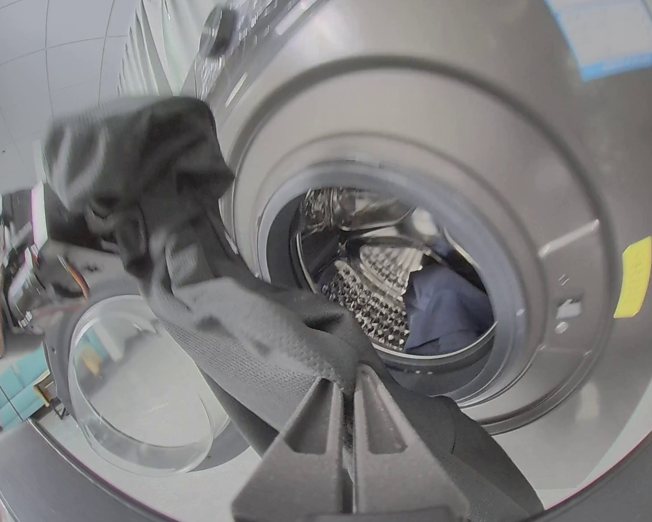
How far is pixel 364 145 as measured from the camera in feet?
0.510

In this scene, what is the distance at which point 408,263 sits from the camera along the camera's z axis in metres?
0.509

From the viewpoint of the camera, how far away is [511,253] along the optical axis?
0.123 m

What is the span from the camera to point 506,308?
0.140 meters

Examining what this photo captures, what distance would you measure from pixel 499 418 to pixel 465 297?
196mm

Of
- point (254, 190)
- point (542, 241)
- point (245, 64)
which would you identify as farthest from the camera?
point (254, 190)

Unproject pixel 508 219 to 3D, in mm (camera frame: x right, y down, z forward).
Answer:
(114, -24, 117)

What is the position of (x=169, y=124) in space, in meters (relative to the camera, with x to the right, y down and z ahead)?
(-0.101, -0.083, 0.115)

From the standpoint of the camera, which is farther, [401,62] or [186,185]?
[186,185]

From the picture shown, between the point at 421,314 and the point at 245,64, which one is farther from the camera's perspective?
the point at 421,314

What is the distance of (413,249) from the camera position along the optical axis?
48.4cm

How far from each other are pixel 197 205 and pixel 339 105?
0.403 feet

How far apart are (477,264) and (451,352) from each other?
23.5 cm

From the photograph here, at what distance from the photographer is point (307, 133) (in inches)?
7.08

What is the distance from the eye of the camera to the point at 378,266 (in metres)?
0.572

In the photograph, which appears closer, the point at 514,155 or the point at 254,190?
the point at 514,155

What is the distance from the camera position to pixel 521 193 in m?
0.104

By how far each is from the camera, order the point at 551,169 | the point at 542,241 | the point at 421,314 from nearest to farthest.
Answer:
the point at 551,169 → the point at 542,241 → the point at 421,314

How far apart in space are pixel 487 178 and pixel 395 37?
4.07 inches

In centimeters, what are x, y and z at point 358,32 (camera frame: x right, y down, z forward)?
(1.8, -14.4, 10.4)

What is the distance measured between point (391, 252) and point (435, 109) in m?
0.435

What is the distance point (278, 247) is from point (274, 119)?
17.4cm

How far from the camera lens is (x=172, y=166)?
123 mm
